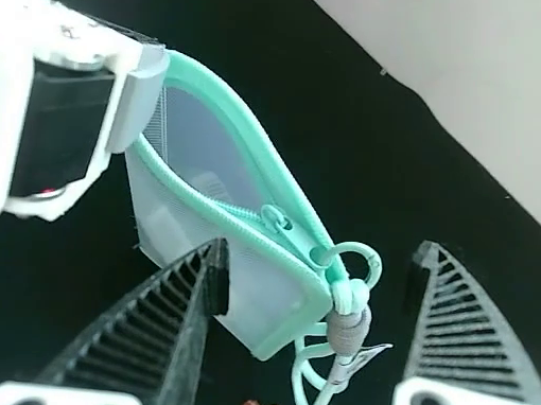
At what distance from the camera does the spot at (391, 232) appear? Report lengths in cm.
I'd say 44.5 centimetres.
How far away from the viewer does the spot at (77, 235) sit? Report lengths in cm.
Looks like 37.1 centimetres.
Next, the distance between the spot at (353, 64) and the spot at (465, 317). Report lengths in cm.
Best guess: 45.4 centimetres.
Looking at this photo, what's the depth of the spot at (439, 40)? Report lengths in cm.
41.2 centimetres from the camera.
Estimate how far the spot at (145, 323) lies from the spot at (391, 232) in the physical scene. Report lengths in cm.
I'd say 37.2 centimetres.
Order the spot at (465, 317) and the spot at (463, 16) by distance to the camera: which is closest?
I'd say the spot at (465, 317).
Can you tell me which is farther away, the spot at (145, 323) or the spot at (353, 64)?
Farther: the spot at (353, 64)
